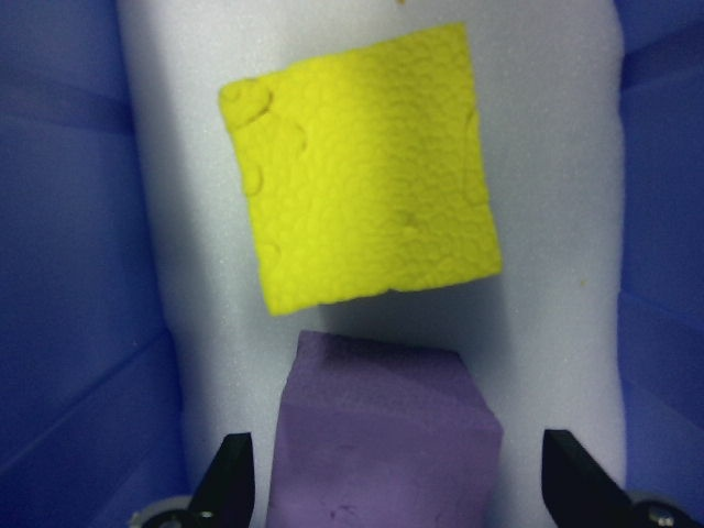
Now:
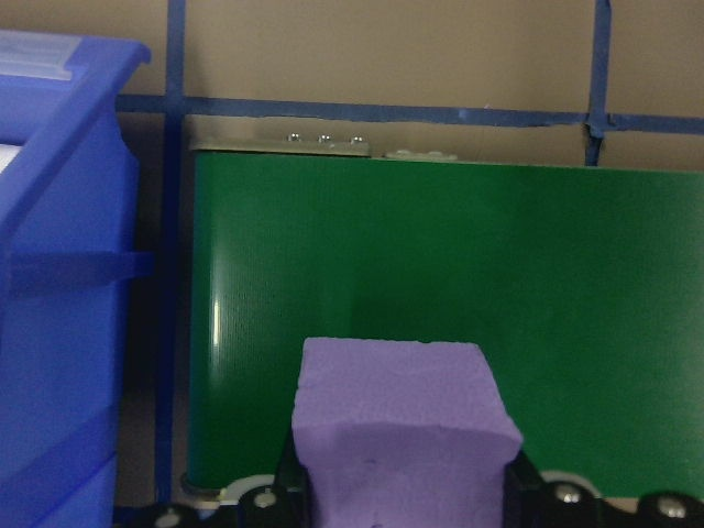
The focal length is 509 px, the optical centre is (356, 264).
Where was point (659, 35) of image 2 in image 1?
out of view
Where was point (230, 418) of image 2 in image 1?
out of view
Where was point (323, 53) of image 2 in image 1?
out of view
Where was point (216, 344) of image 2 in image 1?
out of view
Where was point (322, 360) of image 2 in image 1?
moved
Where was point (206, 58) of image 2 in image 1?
out of view
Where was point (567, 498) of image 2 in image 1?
on the gripper
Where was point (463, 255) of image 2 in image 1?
out of view
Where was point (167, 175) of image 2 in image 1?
out of view
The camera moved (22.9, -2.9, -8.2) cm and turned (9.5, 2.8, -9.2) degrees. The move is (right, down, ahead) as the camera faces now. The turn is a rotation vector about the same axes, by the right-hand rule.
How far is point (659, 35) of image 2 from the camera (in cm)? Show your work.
In image 1: out of view, so can't triangulate
Estimated depth ≈ 29.1 cm
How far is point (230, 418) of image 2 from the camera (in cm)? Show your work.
In image 1: out of view, so can't triangulate
Estimated depth ≈ 22.9 cm
